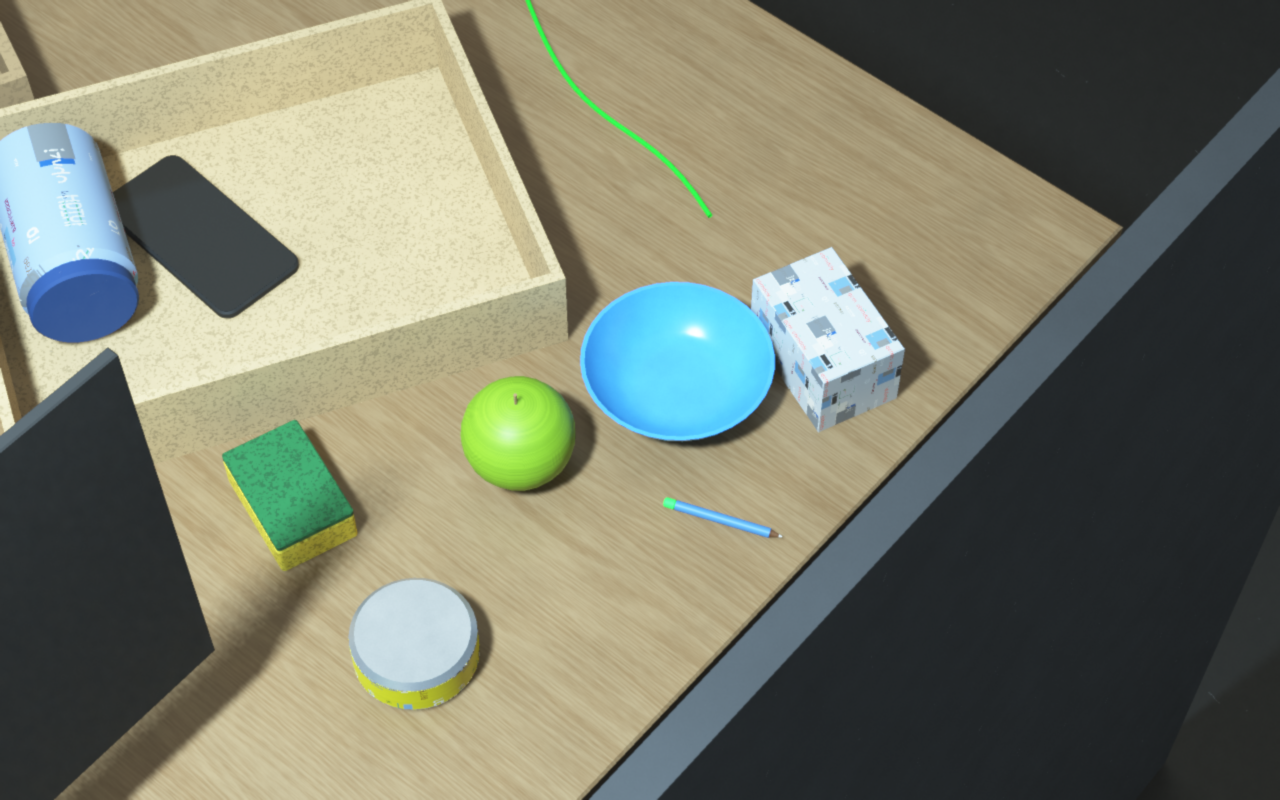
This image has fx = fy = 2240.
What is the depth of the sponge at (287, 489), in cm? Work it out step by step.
Physical size ≈ 9.6 cm
Edge pixels: (256, 437), (324, 551)
Apparent size = √((324 - 256)² + (551 - 437)²) = 133 px
Depth = focal length · physical size / apparent size = 2240 · 9.6 / 133 = 161.7 cm
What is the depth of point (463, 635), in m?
1.47
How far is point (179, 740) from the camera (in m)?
1.47
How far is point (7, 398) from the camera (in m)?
1.53
